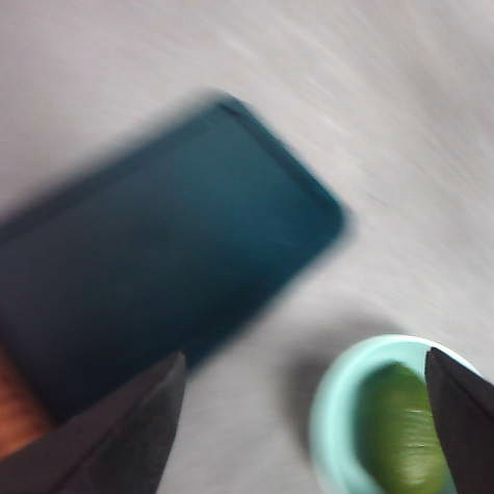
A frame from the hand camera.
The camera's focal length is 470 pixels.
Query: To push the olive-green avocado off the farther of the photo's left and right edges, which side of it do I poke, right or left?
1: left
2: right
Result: 2
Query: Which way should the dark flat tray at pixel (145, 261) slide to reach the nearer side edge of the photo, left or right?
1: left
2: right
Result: 1
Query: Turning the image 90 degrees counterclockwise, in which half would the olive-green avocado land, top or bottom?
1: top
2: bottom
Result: 1
